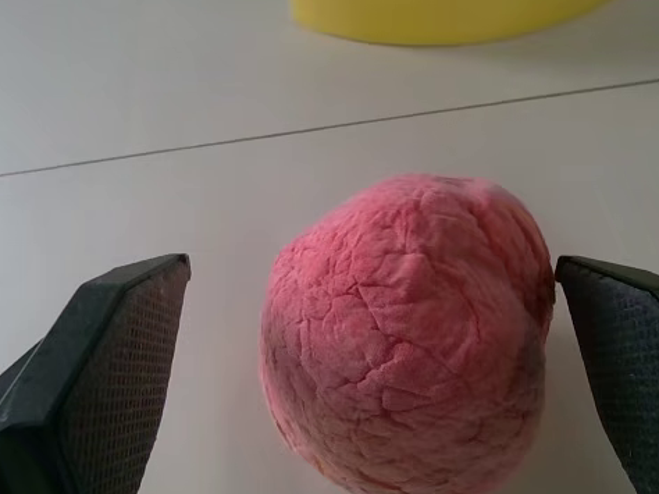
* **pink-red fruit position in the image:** (410, 334)
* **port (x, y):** No port in this image
